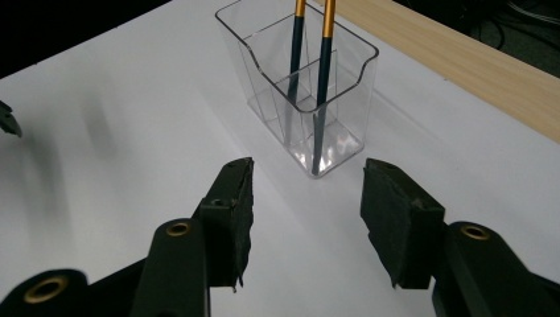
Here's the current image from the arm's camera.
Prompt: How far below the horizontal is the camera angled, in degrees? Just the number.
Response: 56

